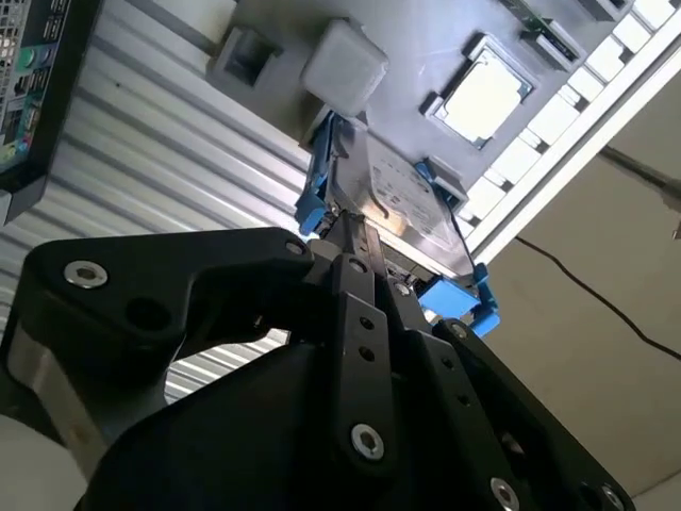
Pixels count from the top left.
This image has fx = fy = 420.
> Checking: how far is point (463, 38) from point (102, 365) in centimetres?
30.1
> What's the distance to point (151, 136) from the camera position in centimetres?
33.7
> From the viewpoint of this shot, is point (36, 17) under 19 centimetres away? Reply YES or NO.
NO
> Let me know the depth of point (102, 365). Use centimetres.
6.7
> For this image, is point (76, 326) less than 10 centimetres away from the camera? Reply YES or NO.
YES
